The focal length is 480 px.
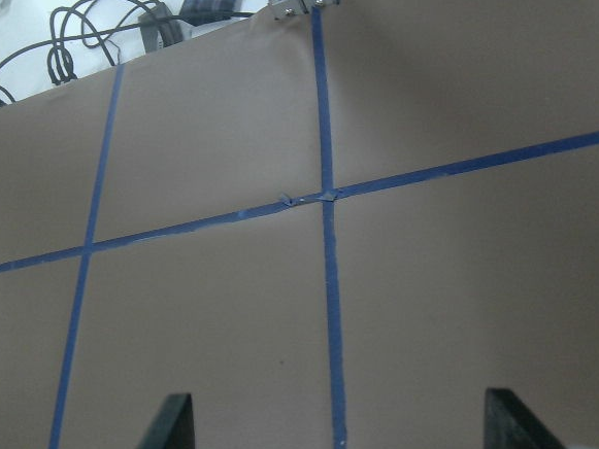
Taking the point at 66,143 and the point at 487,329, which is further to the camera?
the point at 66,143

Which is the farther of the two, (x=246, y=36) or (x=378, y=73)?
(x=246, y=36)

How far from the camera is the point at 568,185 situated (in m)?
0.323

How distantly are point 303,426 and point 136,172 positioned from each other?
11.78 inches

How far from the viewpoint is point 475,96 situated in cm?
37.6

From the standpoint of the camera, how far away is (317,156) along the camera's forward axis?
0.409 metres

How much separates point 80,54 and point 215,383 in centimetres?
55.6

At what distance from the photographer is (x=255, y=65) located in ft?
1.583

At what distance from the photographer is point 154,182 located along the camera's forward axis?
46.8 centimetres

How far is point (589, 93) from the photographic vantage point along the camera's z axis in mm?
344

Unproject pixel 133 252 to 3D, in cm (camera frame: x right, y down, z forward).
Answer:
(-15.3, 2.6, 44.1)

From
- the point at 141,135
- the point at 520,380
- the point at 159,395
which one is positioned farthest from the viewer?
the point at 141,135

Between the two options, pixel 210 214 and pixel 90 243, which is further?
pixel 90 243

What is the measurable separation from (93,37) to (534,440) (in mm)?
750

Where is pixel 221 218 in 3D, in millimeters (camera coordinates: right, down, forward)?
(-69, -5, 420)

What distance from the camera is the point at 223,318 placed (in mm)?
379

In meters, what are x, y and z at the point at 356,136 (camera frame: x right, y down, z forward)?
(0.047, -0.074, 0.402)

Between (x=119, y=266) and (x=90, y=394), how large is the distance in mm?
113

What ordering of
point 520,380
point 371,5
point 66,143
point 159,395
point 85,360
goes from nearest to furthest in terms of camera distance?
point 520,380 < point 159,395 < point 85,360 < point 371,5 < point 66,143

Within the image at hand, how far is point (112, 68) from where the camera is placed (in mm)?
570

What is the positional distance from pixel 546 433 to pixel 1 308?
20.01 inches

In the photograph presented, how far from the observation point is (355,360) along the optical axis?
327 mm

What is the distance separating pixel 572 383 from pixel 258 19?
43.4 centimetres
